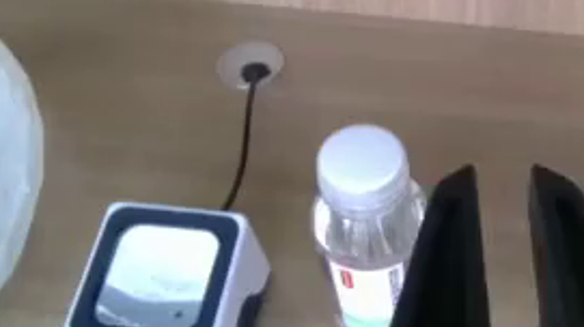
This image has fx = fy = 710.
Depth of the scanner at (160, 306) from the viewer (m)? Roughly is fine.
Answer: The camera is 0.43 meters from the scanner at (160, 306).
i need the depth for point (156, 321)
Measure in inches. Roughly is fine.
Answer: Estimated at 17 inches.
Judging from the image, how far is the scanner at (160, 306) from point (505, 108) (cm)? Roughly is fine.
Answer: Somewhere around 32 centimeters.
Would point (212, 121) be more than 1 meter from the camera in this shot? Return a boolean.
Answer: False
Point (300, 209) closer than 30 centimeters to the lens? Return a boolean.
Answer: False
